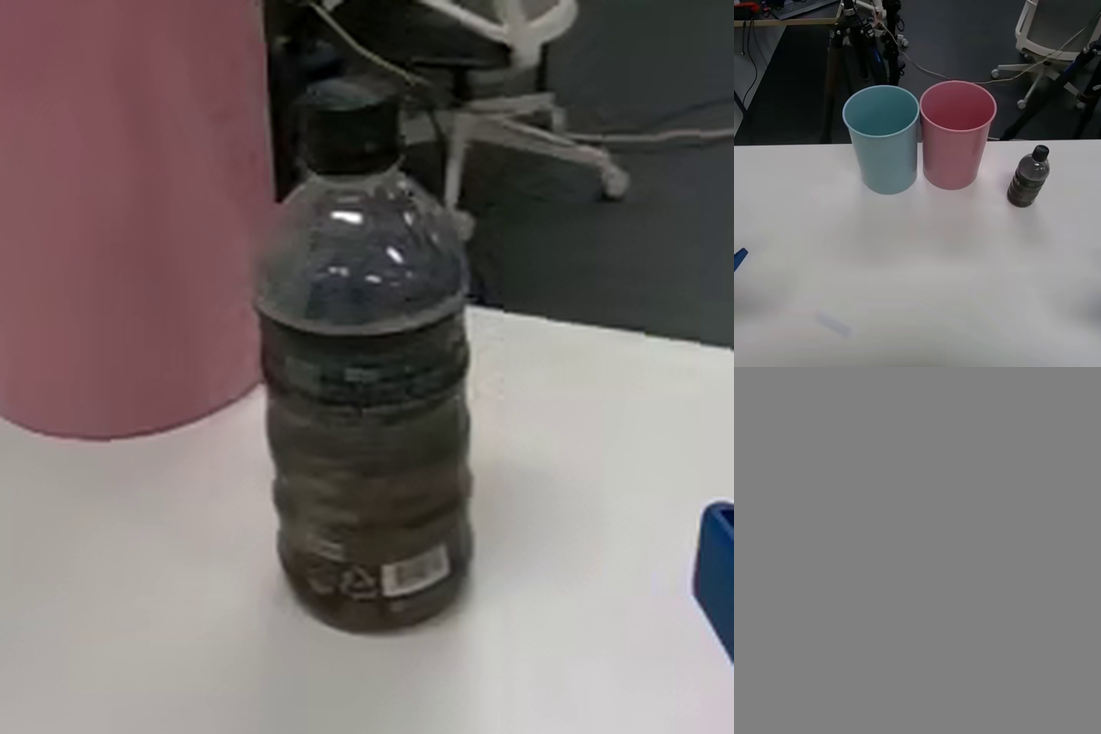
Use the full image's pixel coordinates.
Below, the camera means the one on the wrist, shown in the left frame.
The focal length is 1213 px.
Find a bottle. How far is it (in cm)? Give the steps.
Pixel: (361, 363)
Edge pixels: (263, 357), (470, 354)
Size in pixels = √((470 − 263)² + (357 − 354)²) = 207 px
True size ≈ 6.5 cm
Distance from the camera = focal length × true size ÷ size in pixels = 1213 × 6.5 ÷ 207 = 38.1 cm
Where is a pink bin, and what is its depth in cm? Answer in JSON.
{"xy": [91, 127], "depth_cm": 46.0}
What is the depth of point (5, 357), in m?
0.523
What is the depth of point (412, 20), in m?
2.468
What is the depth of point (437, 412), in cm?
37.6
